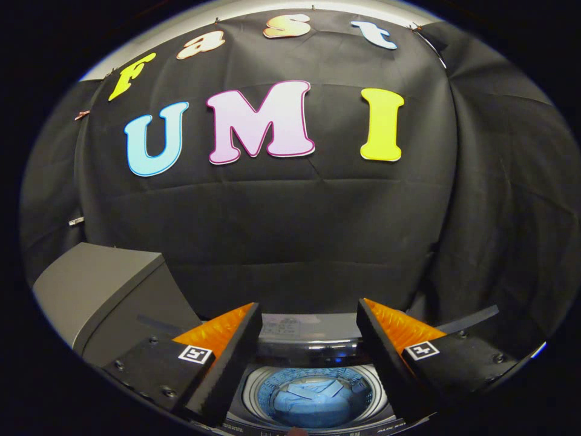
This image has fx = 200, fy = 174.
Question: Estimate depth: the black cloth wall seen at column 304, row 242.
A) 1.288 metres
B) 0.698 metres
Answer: B) 0.698 metres

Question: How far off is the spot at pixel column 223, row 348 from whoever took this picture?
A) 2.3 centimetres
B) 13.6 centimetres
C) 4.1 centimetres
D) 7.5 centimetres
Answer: D) 7.5 centimetres

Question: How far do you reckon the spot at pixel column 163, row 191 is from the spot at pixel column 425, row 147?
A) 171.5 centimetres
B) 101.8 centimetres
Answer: B) 101.8 centimetres

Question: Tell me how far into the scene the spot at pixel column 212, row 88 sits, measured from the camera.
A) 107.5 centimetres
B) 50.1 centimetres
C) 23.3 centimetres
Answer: B) 50.1 centimetres

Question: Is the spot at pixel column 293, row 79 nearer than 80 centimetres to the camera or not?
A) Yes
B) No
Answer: A) Yes

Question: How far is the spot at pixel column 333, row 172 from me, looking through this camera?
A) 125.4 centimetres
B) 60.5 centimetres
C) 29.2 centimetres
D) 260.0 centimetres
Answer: B) 60.5 centimetres

